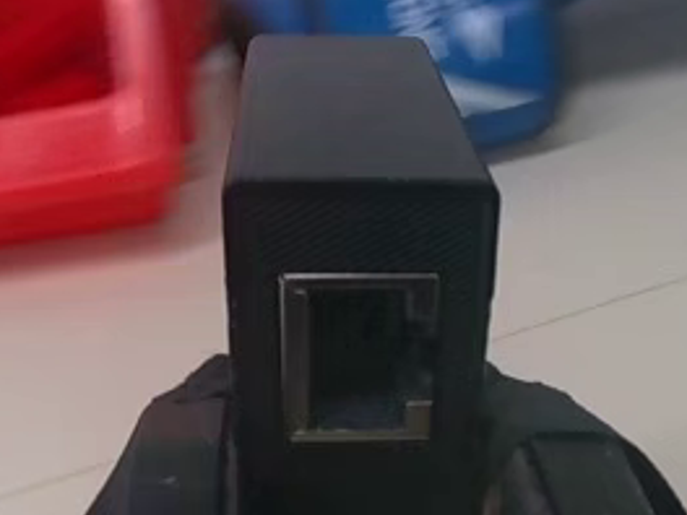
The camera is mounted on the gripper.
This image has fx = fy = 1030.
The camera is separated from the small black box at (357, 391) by 0.077 m.
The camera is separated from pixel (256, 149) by 0.077 m.
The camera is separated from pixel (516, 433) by 0.077 m.
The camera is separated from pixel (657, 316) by 0.260 m.
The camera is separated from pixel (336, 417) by 0.078 m.
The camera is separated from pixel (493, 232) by 0.074 m.
